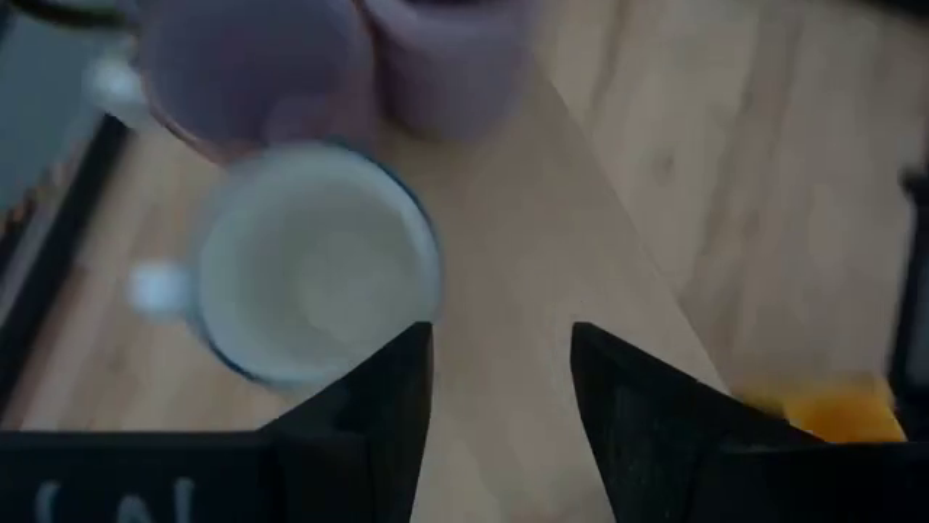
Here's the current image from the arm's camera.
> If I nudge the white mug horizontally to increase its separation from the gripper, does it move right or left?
left
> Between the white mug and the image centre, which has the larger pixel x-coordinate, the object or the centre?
the centre
